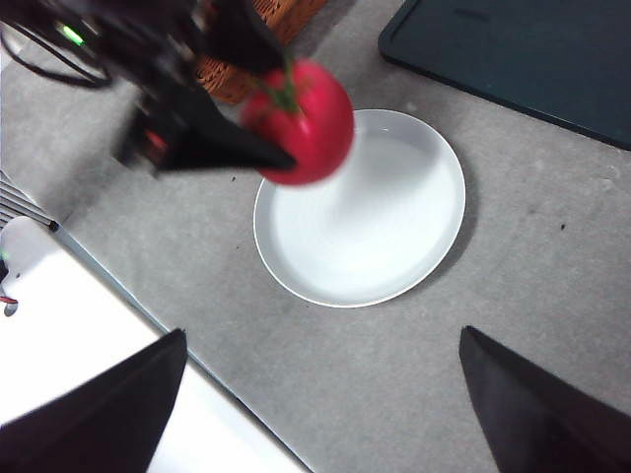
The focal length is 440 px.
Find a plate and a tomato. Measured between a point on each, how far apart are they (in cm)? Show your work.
Plate: pixel (394, 237), depth: about 37.1 cm
Tomato: pixel (307, 122), depth: about 25.2 cm
Gap in the image plane: about 9.6 cm
Depth gap = 37.1 - 25.2 = 11.9 cm
Distance = sqrt(gap in the image plane^2 + depth gap^2) = sqrt(9.6^2 + 11.9^2) = 15.3 cm
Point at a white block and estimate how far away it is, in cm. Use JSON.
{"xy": [80, 356], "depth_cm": 43.2}
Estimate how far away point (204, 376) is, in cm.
38.4
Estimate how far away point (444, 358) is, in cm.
32.8
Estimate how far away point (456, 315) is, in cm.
33.5
